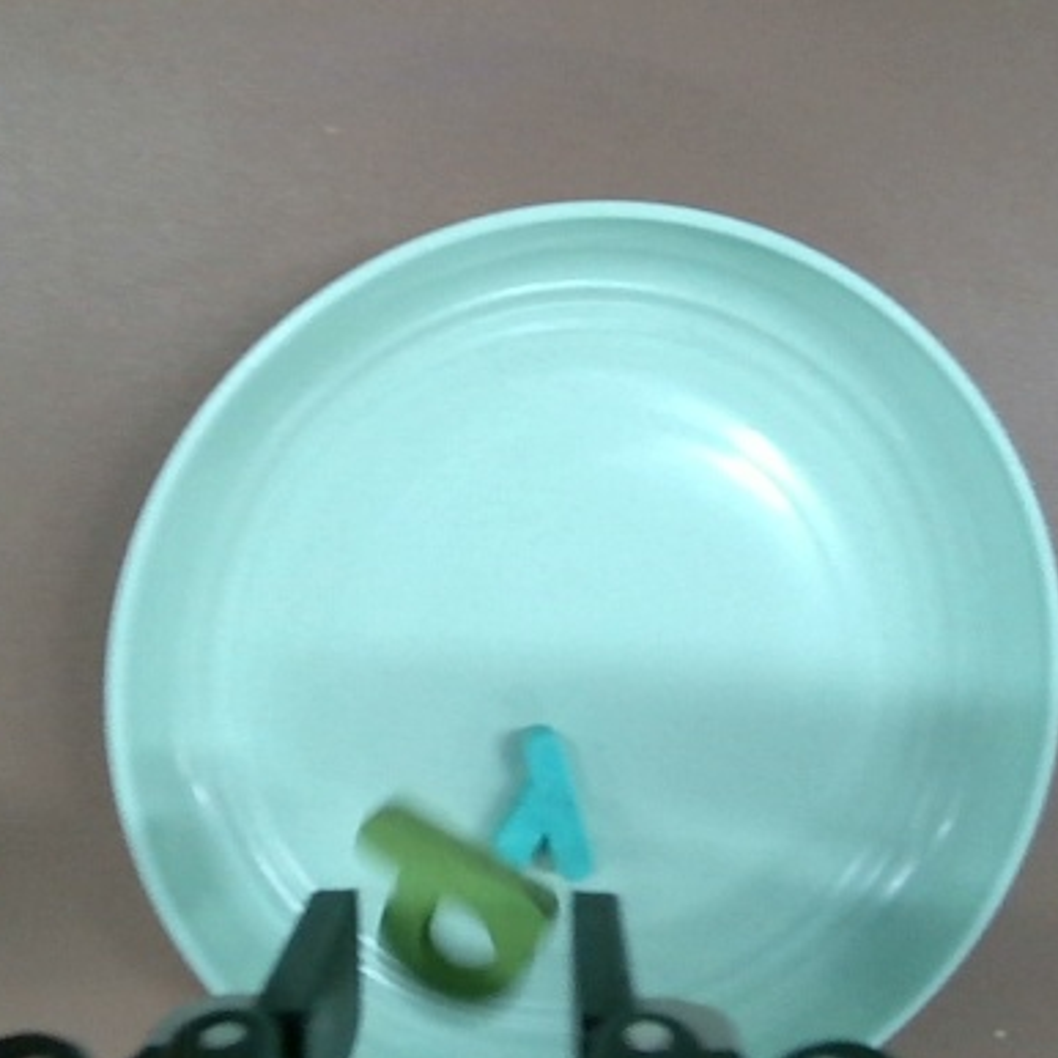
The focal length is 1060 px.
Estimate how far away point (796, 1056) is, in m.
0.113
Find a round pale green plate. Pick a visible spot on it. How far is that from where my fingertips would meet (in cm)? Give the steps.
Where the fingertips would meet: pixel (469, 957), depth ≈ 16.4 cm
Round pale green plate: pixel (620, 472), depth ≈ 23.0 cm
Ahead = object depth − fingertip depth = 23.0 − 16.4 = 6.6 cm
Right of the fingertips ≈ 2.9 cm
Down from the fingertips ≈ -8.1 cm
Distance = √(ahead² + right² + down²) = √(6.6² + 2.9² + (-8.1)²) = 10.8 cm
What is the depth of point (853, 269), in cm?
23.9
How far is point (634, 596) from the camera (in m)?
0.234
